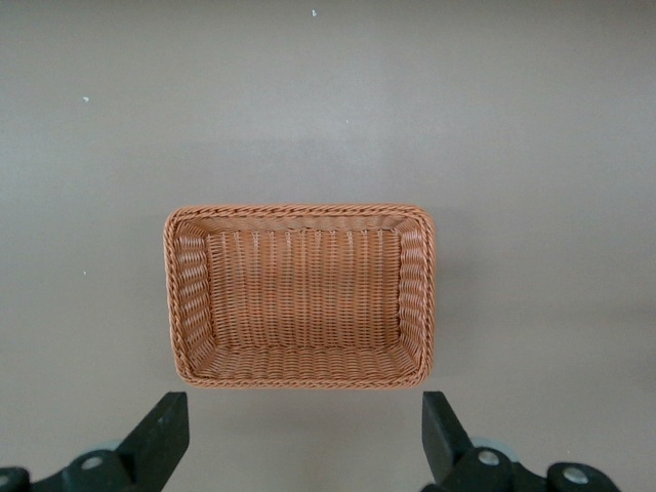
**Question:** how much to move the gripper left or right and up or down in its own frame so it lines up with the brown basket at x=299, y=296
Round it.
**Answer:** 3 cm left; 4 cm down

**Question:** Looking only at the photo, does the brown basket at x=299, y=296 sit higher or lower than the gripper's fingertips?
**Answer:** higher

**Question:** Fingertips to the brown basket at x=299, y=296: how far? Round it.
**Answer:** 40 cm

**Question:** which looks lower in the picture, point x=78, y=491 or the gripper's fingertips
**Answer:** point x=78, y=491

